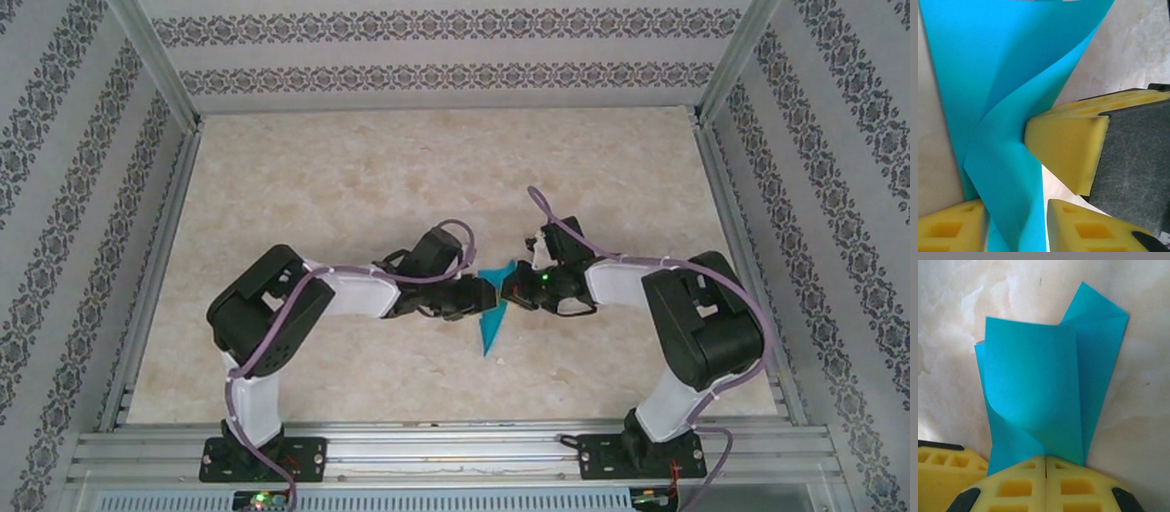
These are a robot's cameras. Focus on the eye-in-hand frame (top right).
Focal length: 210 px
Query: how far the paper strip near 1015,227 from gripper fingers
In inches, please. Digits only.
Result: 0.5
